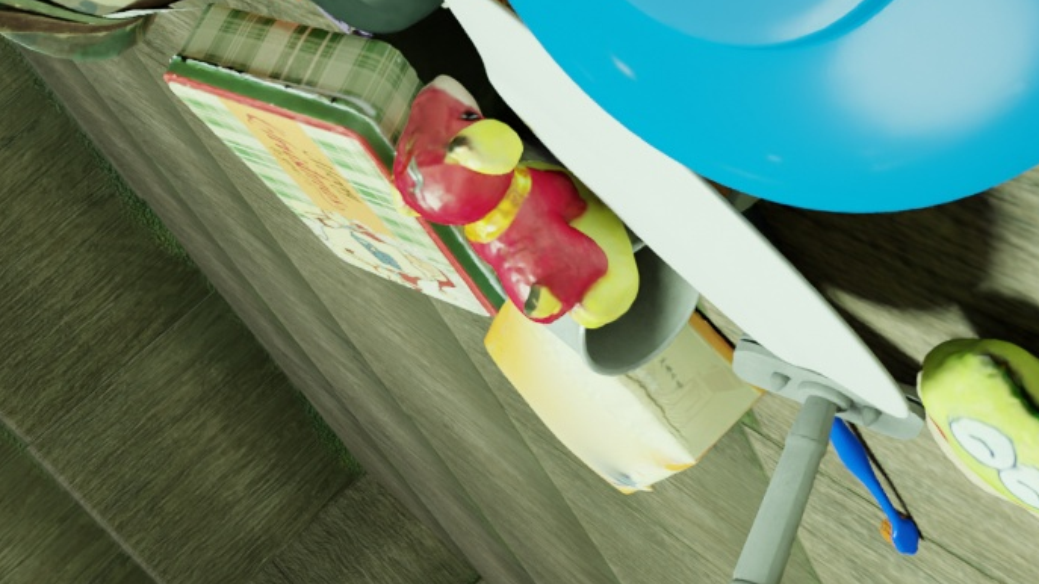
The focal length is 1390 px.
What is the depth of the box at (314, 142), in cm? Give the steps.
Edges: (208, 5), (503, 300)
Real size ≈ 20.6 cm
Size in pixels = sqrt((503 - 208)^2 + (300 - 5)^2) = 417 px
Depth = focal length * real size / size in pixels = 1390 * 20.6 / 417 = 68.7 cm
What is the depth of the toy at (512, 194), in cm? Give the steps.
Edges: (407, 119), (628, 311)
Real size ≈ 12.8 cm
Size in pixels = sqrt((628 - 407)^2 + (311 - 119)^2) = 293 px
Depth = focal length * real size / size in pixels = 1390 * 12.8 / 293 = 60.7 cm
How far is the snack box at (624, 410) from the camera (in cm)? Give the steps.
Edges: (503, 306), (674, 476)
Real size ≈ 14.8 cm
Size in pixels = sqrt((674 - 503)^2 + (476 - 306)^2) = 241 px
Depth = focal length * real size / size in pixels = 1390 * 14.8 / 241 = 85.4 cm
